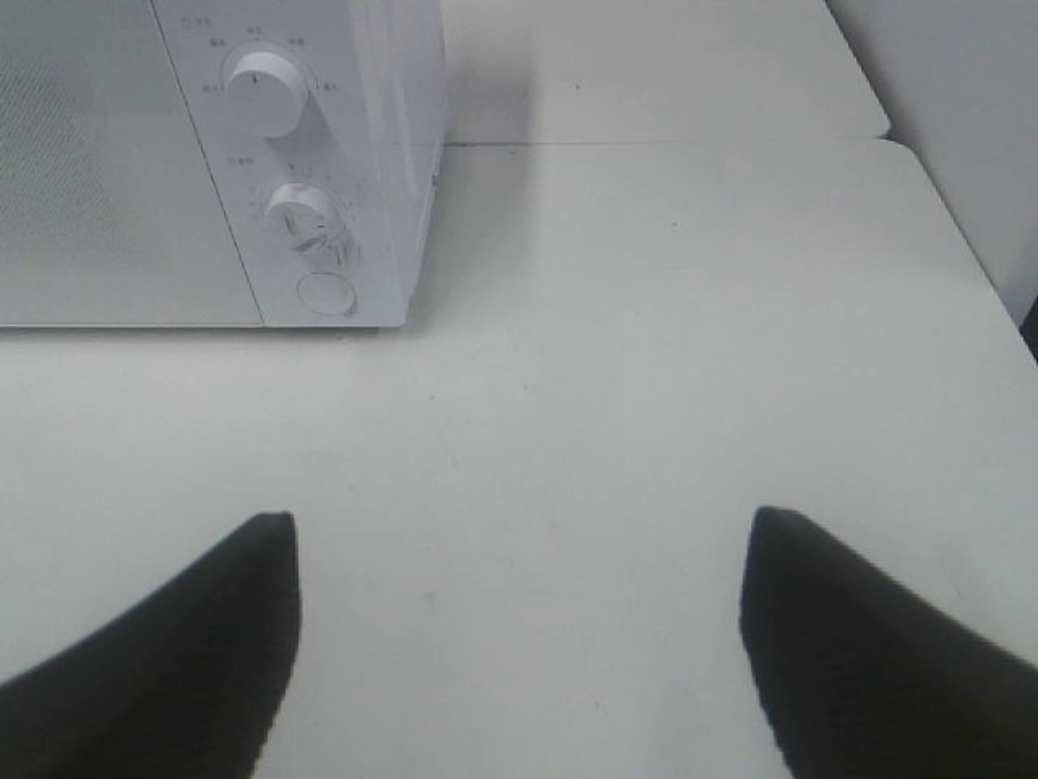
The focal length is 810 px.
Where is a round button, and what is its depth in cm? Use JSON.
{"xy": [326, 292], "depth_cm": 50.6}
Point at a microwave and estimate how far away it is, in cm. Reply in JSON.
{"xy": [221, 163], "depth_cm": 44.1}
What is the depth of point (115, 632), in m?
0.082
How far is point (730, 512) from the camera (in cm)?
44.4
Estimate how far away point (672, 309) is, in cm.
55.7
